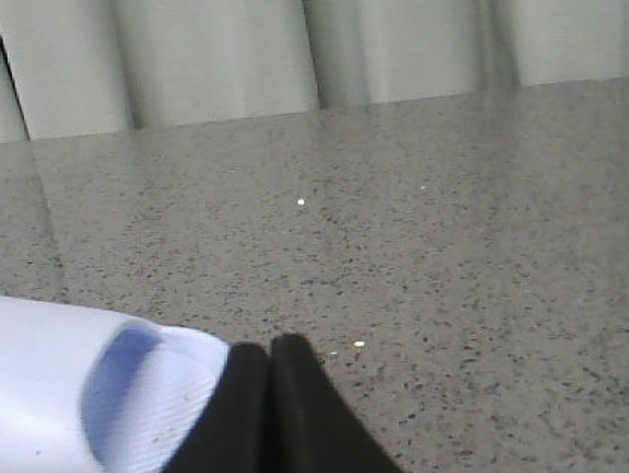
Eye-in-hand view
- What depth does the camera see pixel column 229, row 335 at? No need to be exact.
- 32 centimeters
- When you look at this picture and think about how far things are from the camera, which would you say is nearer, pixel column 494, row 411 or pixel column 437, row 27?
- pixel column 494, row 411
- Estimate depth: pixel column 578, row 413. No need to be exact.
- 25 centimeters
- Which is further into the scene, pixel column 112, row 33 or pixel column 229, row 292?
- pixel column 112, row 33
- Please report the distance between the lens and pixel column 327, row 407. No need to be exact.
- 9 centimeters
- How far would I have to move to get from pixel column 327, row 407 to pixel column 229, row 292 in a straight line? No need to be exact.
- 26 centimeters
